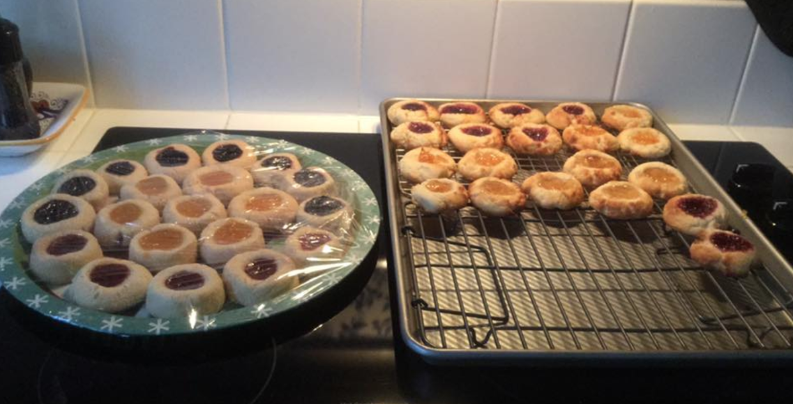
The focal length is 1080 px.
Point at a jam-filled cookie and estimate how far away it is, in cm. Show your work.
Pixel: (724, 252)
Opposite edges: (691, 243), (753, 260)
Apparent size = sqrt((753 - 691)^2 + (260 - 243)^2) = 64 px
Real size: about 5.8 cm
Depth = focal length * real size / apparent size = 1080 * 5.8 / 64 = 97.9 cm
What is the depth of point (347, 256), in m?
0.96
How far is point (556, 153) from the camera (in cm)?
117.9
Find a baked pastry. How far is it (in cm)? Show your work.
Pixel: (110, 285)
Opposite edges: (64, 292), (151, 280)
Apparent size = sqrt((151 - 64)^2 + (292 - 280)^2) = 88 px
Real size: about 7.3 cm
Depth = focal length * real size / apparent size = 1080 * 7.3 / 88 = 89.6 cm
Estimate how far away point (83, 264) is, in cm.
92.9
